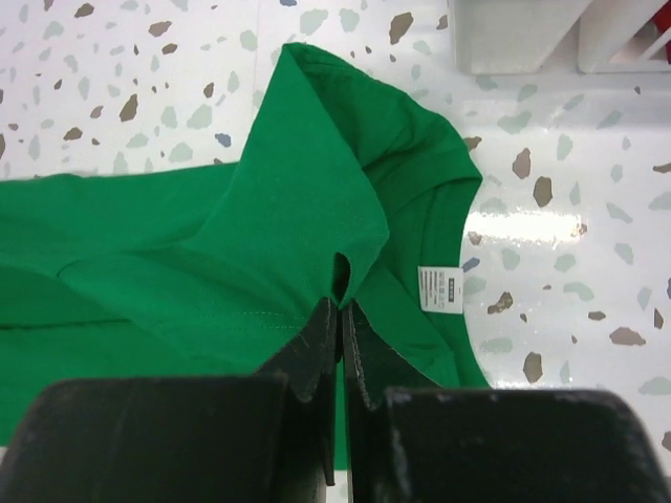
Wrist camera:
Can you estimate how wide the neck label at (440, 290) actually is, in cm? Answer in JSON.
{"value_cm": 2.9}
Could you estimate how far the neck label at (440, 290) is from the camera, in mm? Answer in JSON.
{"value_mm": 283}
